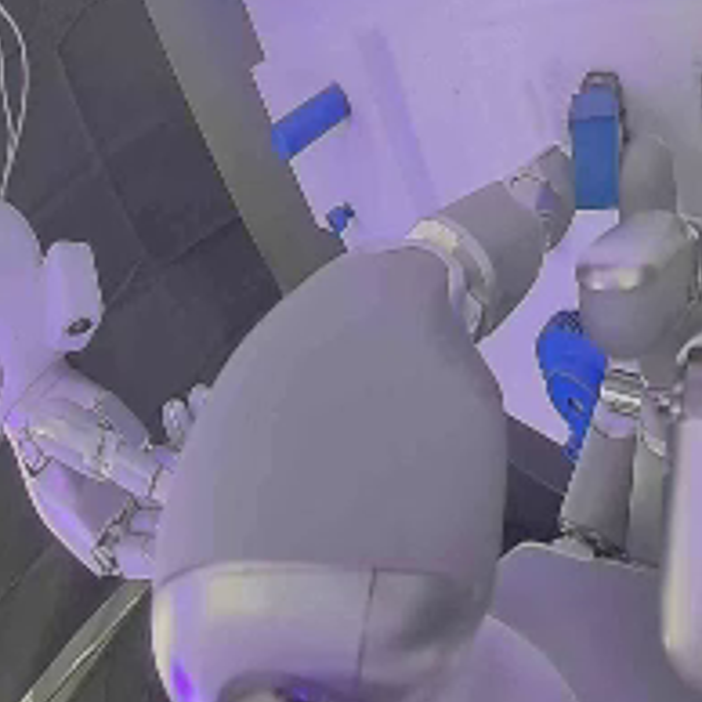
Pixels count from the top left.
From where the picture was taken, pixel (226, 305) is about 1.288 metres away.
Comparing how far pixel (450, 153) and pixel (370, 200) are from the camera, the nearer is pixel (450, 153).
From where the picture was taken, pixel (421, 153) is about 0.222 metres away.
